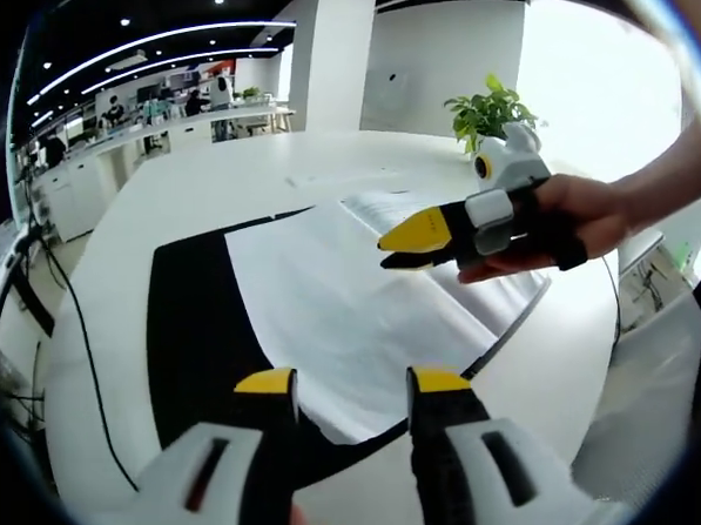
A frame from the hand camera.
[INFO] the surface at (427, 315) distance from viewpoint: 22.4 centimeters.
[INFO] the surface at (458, 297) vs the surface at (350, 64) nearer: The surface at (458, 297).
[INFO] distance camera to the surface at (282, 194): 42.1 centimeters.
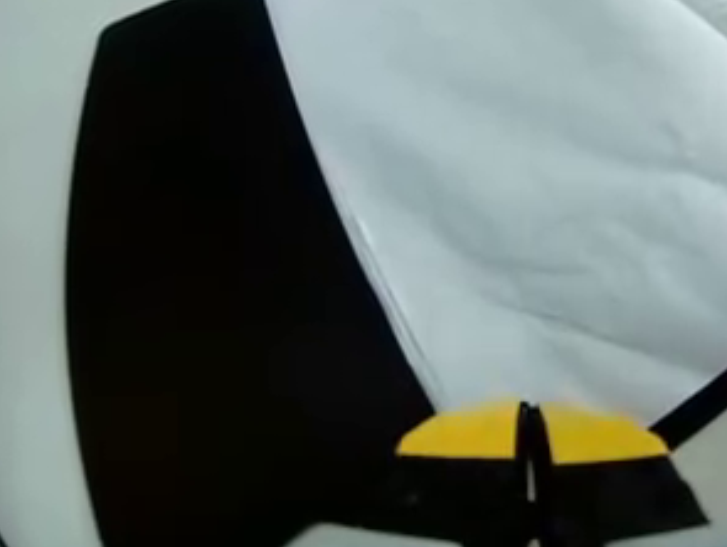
[INFO] the surface at (365, 232) distance from viewpoint: 16.3 centimeters.
[INFO] the surface at (301, 70) vs the surface at (637, 328) nearer: The surface at (637, 328).
[INFO] distance camera to the surface at (484, 163): 16.8 centimeters.
